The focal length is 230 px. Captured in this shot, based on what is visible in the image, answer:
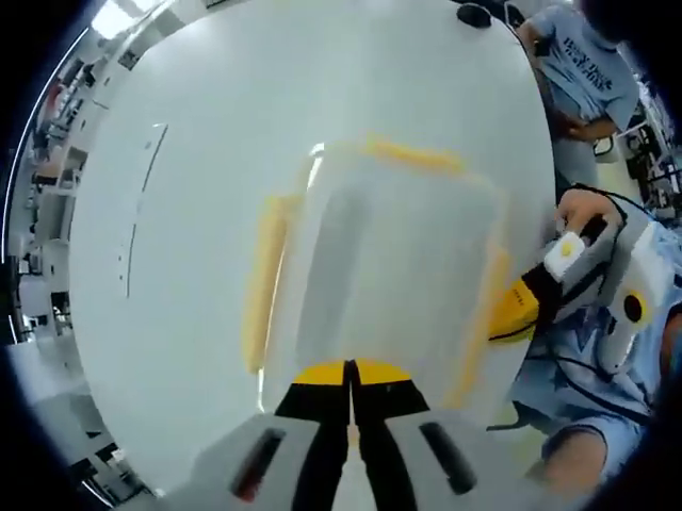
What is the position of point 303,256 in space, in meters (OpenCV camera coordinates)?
(-0.039, 0.002, 0.202)

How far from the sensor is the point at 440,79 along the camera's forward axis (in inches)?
7.51

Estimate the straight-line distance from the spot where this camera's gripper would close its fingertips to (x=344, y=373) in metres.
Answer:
0.038

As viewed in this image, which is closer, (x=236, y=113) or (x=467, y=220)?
(x=467, y=220)

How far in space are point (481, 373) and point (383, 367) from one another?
173 millimetres

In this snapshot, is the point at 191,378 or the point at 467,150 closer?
the point at 467,150

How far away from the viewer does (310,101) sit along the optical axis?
205mm

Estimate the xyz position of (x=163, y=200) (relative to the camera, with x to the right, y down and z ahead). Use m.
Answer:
(-0.249, -0.073, 0.225)

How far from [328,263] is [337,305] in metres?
0.038

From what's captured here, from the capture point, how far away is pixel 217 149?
21.6 centimetres

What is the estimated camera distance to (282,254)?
0.204 metres

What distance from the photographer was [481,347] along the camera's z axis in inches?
7.16

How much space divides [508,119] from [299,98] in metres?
0.251

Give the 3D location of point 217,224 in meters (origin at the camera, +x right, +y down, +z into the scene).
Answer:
(-0.138, -0.032, 0.213)

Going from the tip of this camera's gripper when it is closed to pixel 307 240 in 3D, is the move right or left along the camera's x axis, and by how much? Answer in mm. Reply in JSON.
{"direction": "left", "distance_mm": 33}

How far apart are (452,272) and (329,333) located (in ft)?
0.411

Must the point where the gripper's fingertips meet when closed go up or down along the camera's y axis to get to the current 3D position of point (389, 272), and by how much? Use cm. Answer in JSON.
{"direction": "up", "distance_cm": 3.5}

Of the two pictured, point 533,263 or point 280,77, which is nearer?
point 533,263

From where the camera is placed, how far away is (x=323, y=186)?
201 mm

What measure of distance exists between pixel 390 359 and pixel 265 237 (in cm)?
16.5

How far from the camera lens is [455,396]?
182 mm

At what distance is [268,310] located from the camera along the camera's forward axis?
20.5cm

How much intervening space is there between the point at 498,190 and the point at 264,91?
0.291m

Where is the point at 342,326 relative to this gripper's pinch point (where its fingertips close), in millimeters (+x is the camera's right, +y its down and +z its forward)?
(-1, 15, 72)

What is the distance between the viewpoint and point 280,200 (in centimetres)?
20.5
